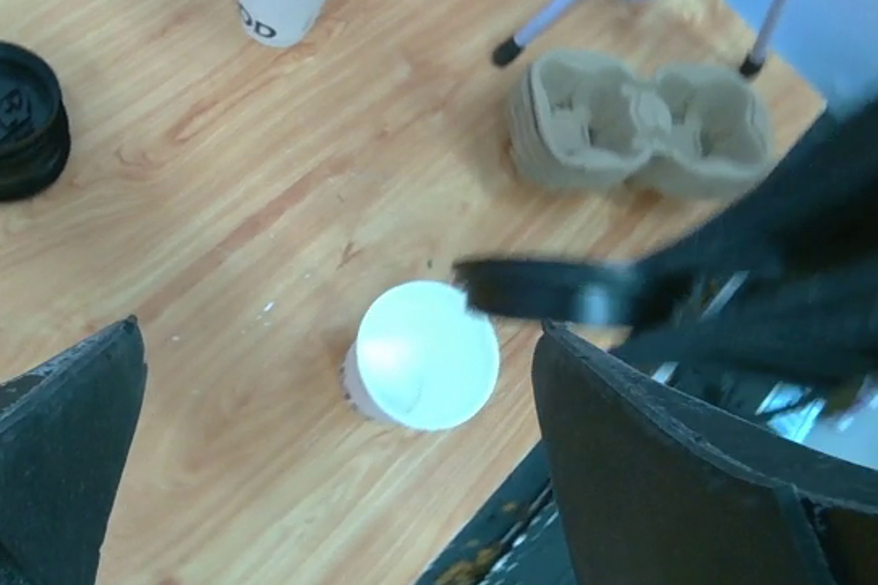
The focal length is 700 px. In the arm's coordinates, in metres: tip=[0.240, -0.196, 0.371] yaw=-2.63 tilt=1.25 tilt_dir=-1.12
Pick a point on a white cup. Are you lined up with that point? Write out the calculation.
White cup: pixel (420, 367)
Going straight down, the gripper lands at: (232, 455)
Gap right in the image ≈ 0.133 m
Gap up in the image ≈ 0.066 m
Image right, in the arm's axes = (cos(yaw), sin(yaw)) = (cos(-2.63), sin(-2.63)) = (-0.872, -0.490)
Image up, in the arm's axes = (-sin(yaw), cos(yaw)) = (0.490, -0.872)
Move = gap right × image right + gap up × image up = 0.133 × (-0.872, -0.490) + 0.066 × (0.490, -0.872) = (-0.084, -0.123) m
Target = tip + move = (0.240, -0.196) + (-0.084, -0.123) = (0.156, -0.319) m
Length of the move = √((-0.084)² + (-0.123)²) = 0.149 m
Lined up (within 0.02 m)? 0.149 ≥ 0.02, so no
